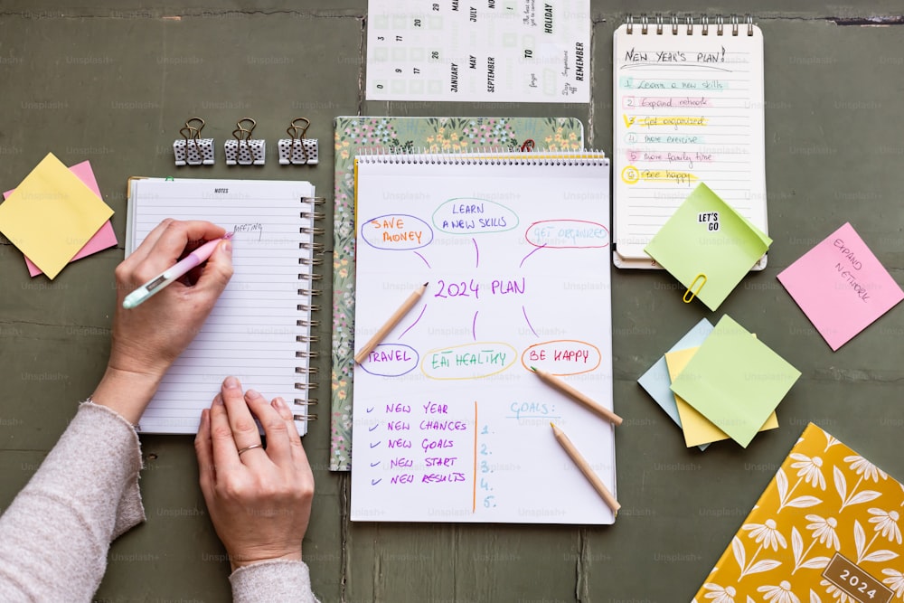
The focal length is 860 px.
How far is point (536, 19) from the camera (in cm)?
71.1
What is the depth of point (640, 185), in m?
0.693
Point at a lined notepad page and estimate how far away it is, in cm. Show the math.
Pixel: (249, 297)
Opposite edges: (195, 431), (240, 180)
Size in pixels = sqrt((240 - 195)**2 + (431 - 180)**2) = 255 px
True size ~ 20.0 cm
Distance from the camera = focal length * true size / size in pixels = 860 * 20.0 / 255 = 67.5 cm
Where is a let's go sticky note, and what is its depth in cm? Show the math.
Pixel: (708, 246)
Opposite edges: (672, 216), (743, 275)
Size in pixels = sqrt((743 - 672)**2 + (275 - 216)**2) = 92 px
True size ~ 7.3 cm
Distance from the camera = focal length * true size / size in pixels = 860 * 7.3 / 92 = 68.2 cm
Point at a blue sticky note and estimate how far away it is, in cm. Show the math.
Pixel: (662, 372)
Opposite edges: (659, 405), (701, 318)
Size in pixels = sqrt((701 - 659)**2 + (405 - 318)**2) = 97 px
True size ~ 7.6 cm
Distance from the camera = focal length * true size / size in pixels = 860 * 7.6 / 97 = 67.4 cm
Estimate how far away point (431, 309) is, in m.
0.679
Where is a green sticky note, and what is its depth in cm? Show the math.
Pixel: (735, 381)
Opposite edges: (705, 340), (765, 422)
Size in pixels = sqrt((765 - 705)**2 + (422 - 340)**2) = 102 px
True size ~ 7.9 cm
Distance from the camera = focal length * true size / size in pixels = 860 * 7.9 / 102 = 66.6 cm
